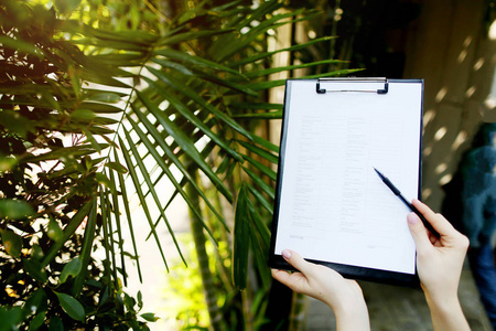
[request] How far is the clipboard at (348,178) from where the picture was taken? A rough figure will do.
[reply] 60 cm
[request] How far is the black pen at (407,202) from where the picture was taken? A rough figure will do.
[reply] 57 cm
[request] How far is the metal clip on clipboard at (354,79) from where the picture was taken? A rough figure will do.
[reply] 61 cm
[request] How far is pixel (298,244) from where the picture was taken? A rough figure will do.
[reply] 60 cm
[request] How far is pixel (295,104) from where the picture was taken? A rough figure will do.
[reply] 64 cm
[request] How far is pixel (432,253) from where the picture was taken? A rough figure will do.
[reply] 56 cm
